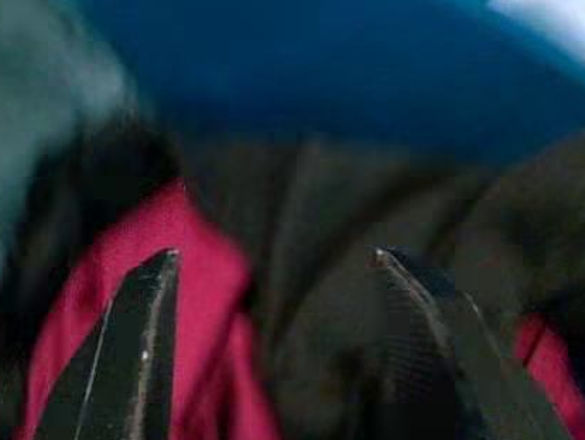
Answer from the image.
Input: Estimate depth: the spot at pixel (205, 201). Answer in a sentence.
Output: The photo places the spot at pixel (205, 201) at a depth of 8.5 in.
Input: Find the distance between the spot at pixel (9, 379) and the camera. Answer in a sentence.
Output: The depth at the spot at pixel (9, 379) is 6.6 in.
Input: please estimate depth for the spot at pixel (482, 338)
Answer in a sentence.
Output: The depth of the spot at pixel (482, 338) is 3.4 in.
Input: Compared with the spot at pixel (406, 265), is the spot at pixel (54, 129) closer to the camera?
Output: No.
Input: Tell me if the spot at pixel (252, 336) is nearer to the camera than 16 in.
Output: Yes.
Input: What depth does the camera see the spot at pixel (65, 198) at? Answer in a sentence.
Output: The distance from the camera to the spot at pixel (65, 198) is 7.4 in.
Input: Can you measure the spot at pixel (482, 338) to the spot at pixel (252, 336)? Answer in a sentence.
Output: As the crow flies, the spot at pixel (482, 338) to the spot at pixel (252, 336) is 5.0 in.
